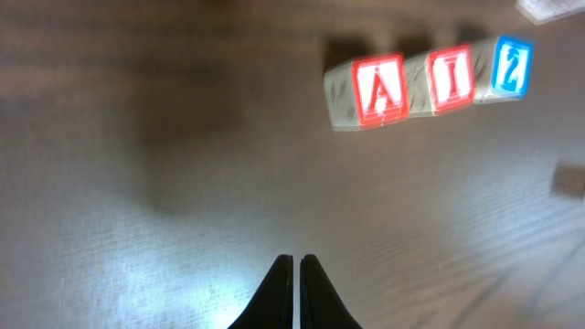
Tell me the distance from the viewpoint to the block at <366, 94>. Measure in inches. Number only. 5.5
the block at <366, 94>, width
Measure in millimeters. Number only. 41
